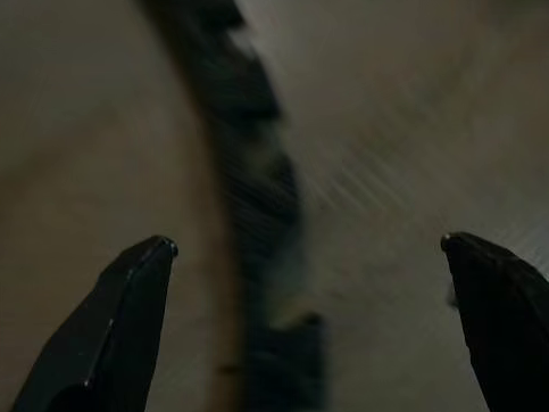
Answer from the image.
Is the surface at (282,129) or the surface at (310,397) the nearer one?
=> the surface at (310,397)
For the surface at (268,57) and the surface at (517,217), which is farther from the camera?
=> the surface at (268,57)
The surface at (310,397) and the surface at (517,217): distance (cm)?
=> 11.6 cm
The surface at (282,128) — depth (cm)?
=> 22.5 cm
